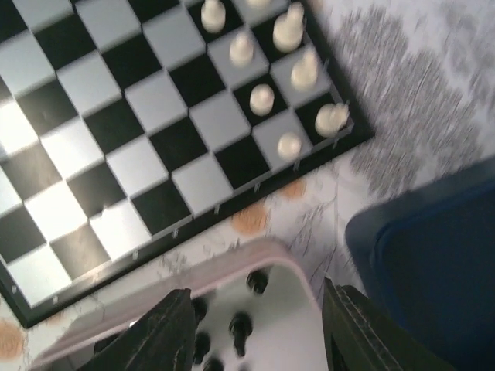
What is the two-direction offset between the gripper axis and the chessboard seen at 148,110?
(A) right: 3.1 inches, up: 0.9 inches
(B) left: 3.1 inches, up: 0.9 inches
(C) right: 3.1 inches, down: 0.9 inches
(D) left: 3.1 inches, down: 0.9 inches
(B) left: 3.1 inches, up: 0.9 inches
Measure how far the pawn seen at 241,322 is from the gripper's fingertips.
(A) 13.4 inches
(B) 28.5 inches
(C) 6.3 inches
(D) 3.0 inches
(C) 6.3 inches
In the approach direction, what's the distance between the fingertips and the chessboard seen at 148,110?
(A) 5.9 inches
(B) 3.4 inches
(A) 5.9 inches
